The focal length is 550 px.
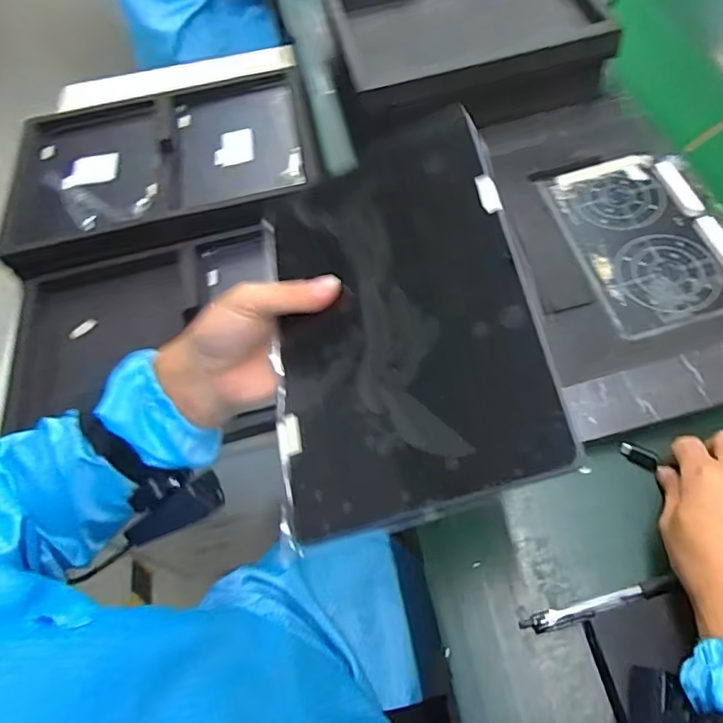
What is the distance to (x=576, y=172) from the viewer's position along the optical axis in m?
0.552

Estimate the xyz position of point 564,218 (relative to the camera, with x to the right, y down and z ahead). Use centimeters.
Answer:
(20.8, -14.6, 53.4)

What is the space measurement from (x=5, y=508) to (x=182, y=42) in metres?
1.057

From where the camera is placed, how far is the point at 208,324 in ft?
1.242

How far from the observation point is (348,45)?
1.960ft

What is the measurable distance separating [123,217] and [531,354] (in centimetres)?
62.4

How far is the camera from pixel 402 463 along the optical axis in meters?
0.303

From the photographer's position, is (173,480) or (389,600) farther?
(389,600)

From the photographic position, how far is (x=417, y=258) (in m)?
0.344

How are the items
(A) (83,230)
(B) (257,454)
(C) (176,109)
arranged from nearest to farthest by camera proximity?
(B) (257,454) < (A) (83,230) < (C) (176,109)

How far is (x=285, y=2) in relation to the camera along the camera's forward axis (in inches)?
33.14

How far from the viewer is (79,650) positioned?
0.937ft

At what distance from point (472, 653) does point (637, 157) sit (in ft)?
1.638

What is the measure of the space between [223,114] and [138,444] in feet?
2.022

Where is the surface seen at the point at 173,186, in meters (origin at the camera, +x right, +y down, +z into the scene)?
(-0.254, -0.242, 0.780)

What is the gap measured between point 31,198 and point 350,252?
24.90 inches

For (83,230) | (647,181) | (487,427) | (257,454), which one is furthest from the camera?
(83,230)

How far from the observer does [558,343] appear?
18.46 inches

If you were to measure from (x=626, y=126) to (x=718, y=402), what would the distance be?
1.103 ft

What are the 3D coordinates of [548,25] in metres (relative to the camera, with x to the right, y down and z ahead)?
(0.214, -0.384, 0.591)

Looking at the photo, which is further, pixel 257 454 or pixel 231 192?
pixel 231 192

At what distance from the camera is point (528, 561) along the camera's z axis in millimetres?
419

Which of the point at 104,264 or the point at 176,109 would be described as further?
the point at 176,109
